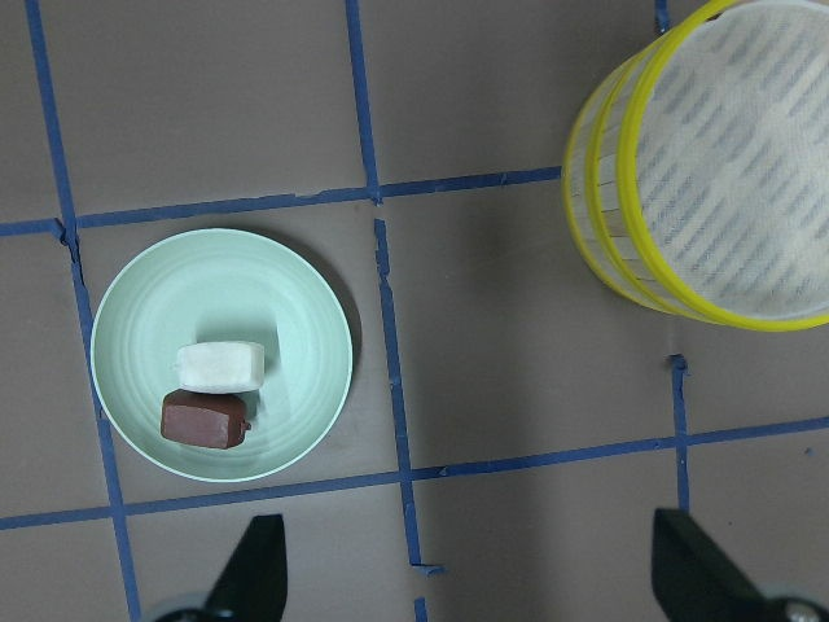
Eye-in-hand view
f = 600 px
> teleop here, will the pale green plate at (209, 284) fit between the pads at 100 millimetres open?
No
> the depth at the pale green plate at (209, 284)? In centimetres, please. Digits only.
48.0
